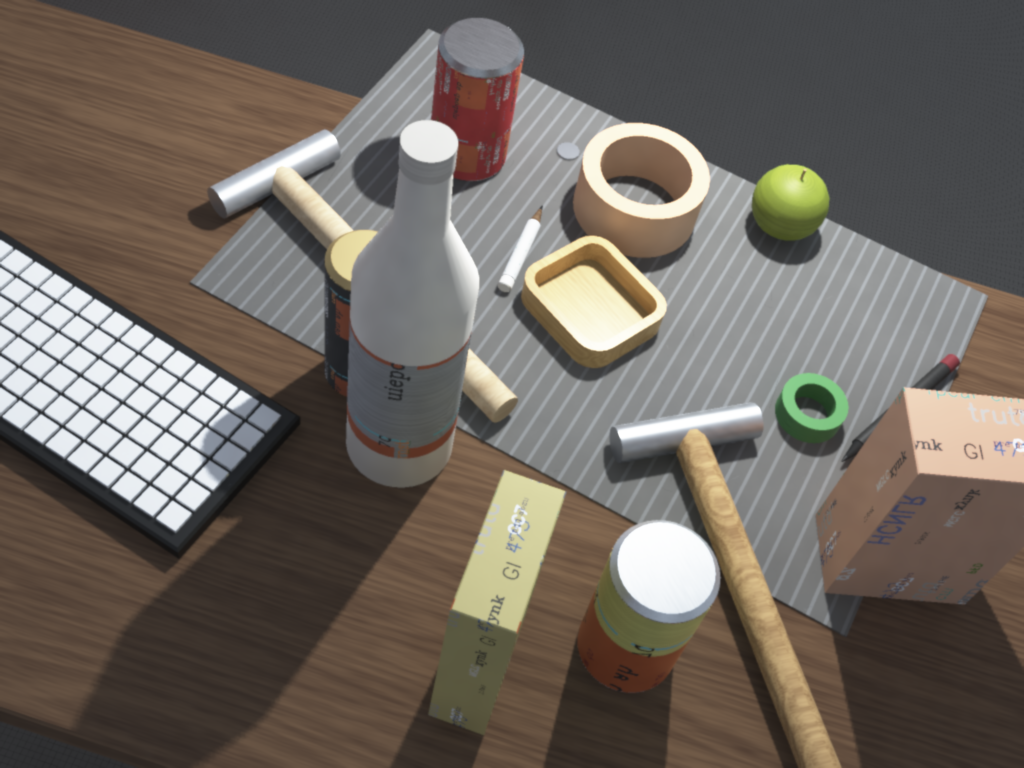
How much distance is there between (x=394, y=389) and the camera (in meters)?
0.779

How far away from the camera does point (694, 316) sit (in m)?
0.999

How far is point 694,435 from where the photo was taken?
2.969 ft

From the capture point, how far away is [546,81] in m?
2.357

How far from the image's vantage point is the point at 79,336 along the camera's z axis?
89.9cm

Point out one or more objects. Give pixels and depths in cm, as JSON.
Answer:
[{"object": "can", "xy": [477, 92], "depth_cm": 96.2}, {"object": "coin", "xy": [568, 151], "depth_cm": 107.9}]

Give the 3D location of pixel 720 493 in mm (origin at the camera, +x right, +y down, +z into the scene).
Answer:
(146, 76, 881)

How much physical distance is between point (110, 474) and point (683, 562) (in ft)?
1.263

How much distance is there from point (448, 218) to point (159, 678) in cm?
34.4

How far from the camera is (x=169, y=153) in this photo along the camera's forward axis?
102.7 centimetres

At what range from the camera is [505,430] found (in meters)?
0.918

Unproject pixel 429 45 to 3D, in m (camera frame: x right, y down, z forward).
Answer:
(-0.074, -0.304, 1.134)

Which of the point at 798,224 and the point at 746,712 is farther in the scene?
the point at 798,224

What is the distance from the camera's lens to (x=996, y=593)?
0.895m

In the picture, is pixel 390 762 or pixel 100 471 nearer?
pixel 390 762

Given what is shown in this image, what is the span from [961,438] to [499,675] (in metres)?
0.310

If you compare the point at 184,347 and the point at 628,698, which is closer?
the point at 628,698

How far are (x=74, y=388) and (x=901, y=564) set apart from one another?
0.575m
